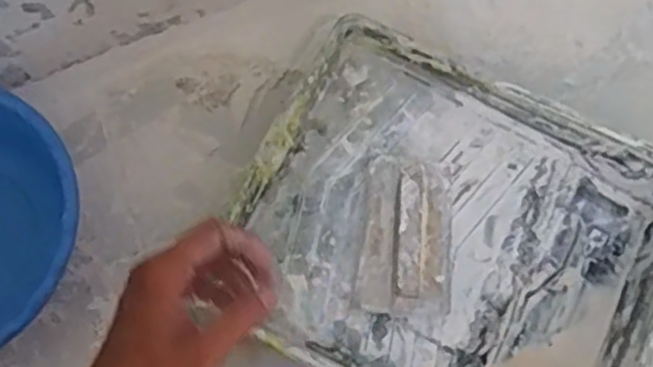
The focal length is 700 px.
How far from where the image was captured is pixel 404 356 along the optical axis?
0.560m

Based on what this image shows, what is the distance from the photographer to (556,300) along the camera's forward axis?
0.599 metres

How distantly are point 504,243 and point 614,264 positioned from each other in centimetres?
10.4

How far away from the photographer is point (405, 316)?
1.862 feet

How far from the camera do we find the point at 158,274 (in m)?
0.417

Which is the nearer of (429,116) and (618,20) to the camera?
(429,116)

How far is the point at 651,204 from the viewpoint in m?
0.612

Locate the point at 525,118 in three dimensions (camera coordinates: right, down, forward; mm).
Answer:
(171, -56, 594)

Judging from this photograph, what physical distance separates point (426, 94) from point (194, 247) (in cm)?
28.0

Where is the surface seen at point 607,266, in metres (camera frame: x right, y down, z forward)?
(0.247, 0.073, 0.609)

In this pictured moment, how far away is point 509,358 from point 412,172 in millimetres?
179

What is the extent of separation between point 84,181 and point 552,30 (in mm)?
467

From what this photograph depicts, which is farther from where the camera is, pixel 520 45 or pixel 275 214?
pixel 520 45

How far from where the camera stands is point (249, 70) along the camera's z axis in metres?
0.657

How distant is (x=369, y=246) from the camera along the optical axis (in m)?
0.565

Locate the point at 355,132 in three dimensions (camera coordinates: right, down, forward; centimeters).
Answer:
(2.5, -4.5, 60.3)

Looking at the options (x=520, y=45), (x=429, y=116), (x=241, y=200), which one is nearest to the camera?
(x=241, y=200)

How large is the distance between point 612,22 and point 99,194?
1.688 ft

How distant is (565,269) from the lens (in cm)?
60.4

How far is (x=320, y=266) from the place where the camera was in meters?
0.571

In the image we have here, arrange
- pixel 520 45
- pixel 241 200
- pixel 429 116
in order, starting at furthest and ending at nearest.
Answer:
pixel 520 45 → pixel 429 116 → pixel 241 200

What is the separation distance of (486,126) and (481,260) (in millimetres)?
119
